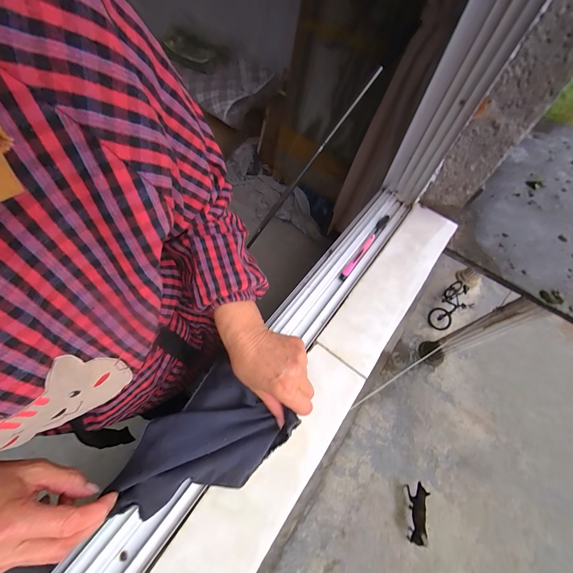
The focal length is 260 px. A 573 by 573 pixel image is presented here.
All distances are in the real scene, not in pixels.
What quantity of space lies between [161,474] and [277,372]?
17.6 centimetres

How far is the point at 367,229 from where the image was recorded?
516 millimetres

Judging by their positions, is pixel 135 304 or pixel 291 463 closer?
pixel 135 304

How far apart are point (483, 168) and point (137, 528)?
72.7cm

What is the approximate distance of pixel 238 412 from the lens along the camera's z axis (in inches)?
13.08

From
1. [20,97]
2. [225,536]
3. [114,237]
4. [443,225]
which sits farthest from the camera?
[443,225]

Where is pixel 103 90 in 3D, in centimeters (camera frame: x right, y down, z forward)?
(-10.3, -11.0, 14.5)

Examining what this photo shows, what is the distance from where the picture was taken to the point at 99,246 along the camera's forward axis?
7.17 inches

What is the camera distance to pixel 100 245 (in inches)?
7.16

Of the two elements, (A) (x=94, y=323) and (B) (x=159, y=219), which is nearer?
(B) (x=159, y=219)

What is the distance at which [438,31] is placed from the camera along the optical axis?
0.660m

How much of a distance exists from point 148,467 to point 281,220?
65.15 inches

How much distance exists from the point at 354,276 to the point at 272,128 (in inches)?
61.04

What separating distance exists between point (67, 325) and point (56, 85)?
15.4 centimetres

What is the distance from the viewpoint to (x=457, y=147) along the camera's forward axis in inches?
17.87

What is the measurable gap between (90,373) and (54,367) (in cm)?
3.7

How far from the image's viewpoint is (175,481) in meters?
0.295

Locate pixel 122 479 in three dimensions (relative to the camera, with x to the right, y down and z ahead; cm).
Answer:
(-18.4, 21.7, 28.8)

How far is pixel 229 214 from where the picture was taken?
1.181ft

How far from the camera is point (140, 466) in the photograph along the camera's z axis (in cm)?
29.6

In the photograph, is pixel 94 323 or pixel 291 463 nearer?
pixel 94 323

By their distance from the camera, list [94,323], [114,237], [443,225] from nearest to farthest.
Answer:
[114,237] < [94,323] < [443,225]

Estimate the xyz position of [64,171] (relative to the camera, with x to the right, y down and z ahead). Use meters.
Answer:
(-0.131, -0.068, 0.152)
